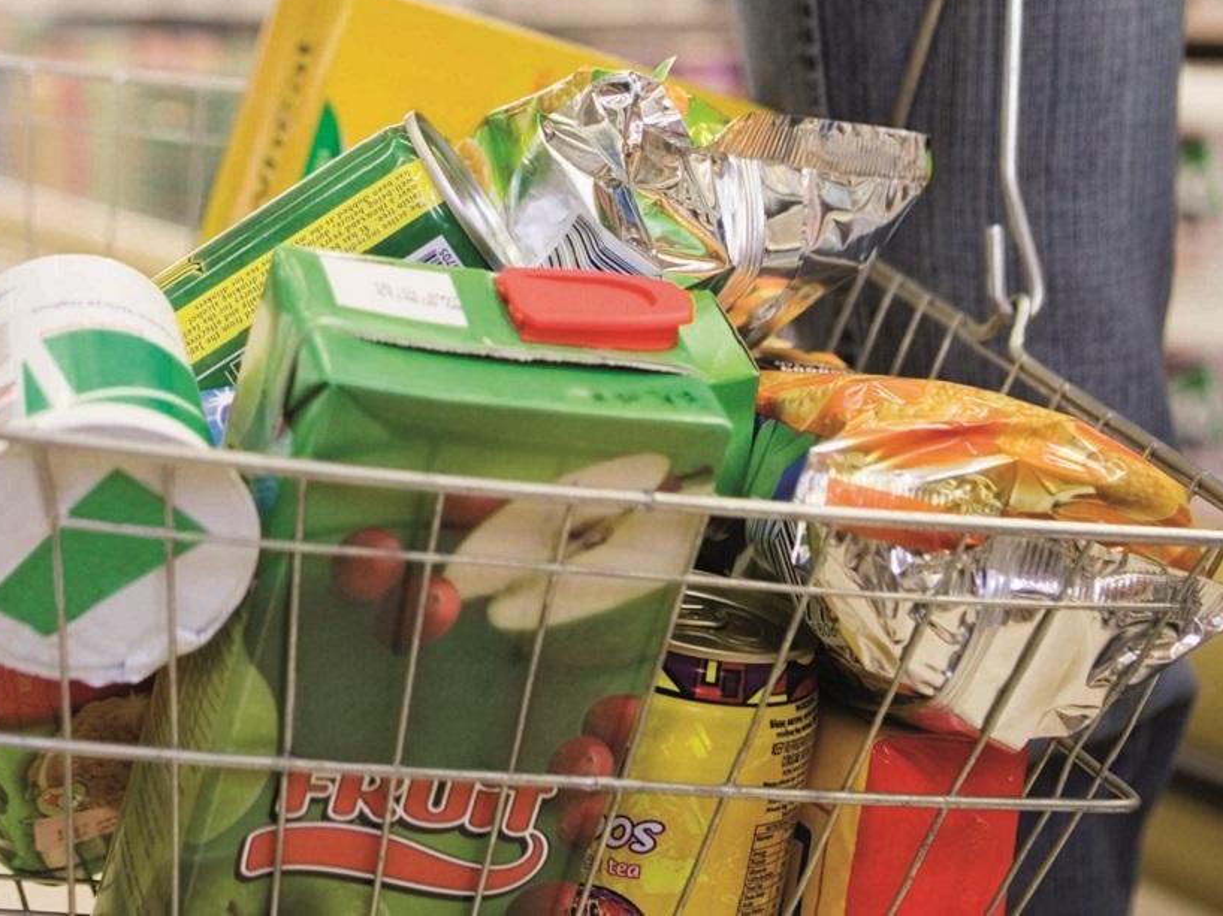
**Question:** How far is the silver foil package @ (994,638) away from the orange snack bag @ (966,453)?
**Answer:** Close to 55mm.

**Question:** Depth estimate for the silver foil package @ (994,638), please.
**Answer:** Around 775mm.

